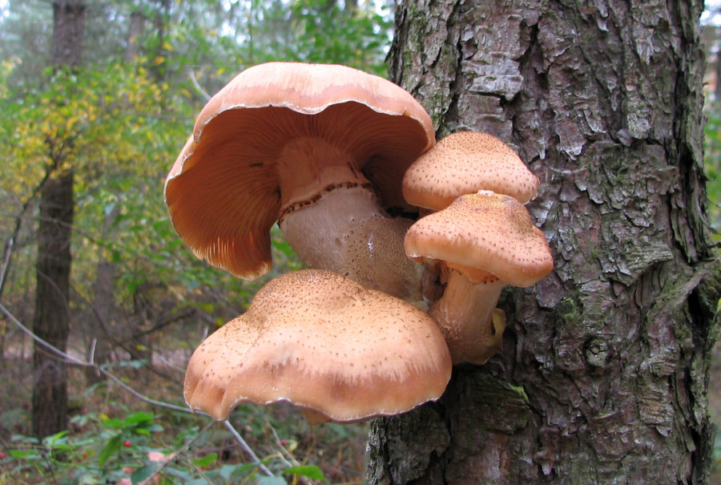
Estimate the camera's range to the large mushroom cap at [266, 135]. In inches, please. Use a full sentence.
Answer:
Relative to the camera, the large mushroom cap at [266, 135] sits at a depth of 9.4 inches.
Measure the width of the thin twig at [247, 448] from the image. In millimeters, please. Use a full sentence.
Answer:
A gripper closing on the thin twig at [247, 448] needs an opening of about 4 millimeters.
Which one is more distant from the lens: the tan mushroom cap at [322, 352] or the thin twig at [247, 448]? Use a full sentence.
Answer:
Of the pair the tan mushroom cap at [322, 352] and the thin twig at [247, 448], the one farther out is the thin twig.
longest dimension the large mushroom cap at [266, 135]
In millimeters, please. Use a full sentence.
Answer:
The actual length of the large mushroom cap at [266, 135] is close to 110 millimeters.
